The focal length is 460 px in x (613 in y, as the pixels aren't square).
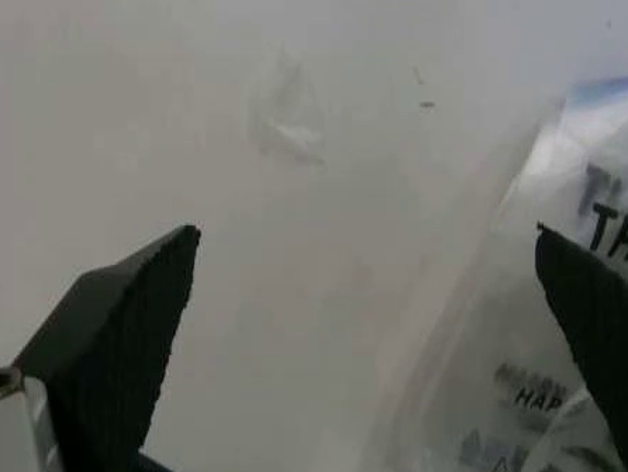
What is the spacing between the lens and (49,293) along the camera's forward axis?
1.584 feet

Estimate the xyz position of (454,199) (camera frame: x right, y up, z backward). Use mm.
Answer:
(128, 25, -411)

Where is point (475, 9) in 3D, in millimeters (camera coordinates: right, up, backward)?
(132, 138, -370)

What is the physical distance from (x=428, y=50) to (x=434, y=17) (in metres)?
0.02

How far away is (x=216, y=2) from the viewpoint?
0.39 m

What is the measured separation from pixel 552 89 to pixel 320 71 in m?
0.20

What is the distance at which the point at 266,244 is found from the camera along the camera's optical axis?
0.44 meters

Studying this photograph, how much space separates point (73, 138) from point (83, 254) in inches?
3.46

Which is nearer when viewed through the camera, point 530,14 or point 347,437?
point 530,14

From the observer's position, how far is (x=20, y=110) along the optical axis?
0.44 m

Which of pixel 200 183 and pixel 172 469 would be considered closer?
pixel 200 183

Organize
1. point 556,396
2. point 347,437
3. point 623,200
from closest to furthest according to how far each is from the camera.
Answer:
point 623,200, point 556,396, point 347,437

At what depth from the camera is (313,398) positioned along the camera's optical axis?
47.9cm

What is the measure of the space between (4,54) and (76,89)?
68mm

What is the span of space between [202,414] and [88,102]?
10.37 inches

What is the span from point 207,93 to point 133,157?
88mm

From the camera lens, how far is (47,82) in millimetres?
426

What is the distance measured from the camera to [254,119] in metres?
0.41

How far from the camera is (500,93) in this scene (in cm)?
38.4

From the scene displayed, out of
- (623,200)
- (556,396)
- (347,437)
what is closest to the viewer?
(623,200)

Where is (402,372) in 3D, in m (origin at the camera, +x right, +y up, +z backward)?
(0.090, -0.103, -0.458)

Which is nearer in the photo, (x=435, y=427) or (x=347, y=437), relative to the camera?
(x=435, y=427)

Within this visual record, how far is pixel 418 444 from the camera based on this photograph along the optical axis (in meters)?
0.40
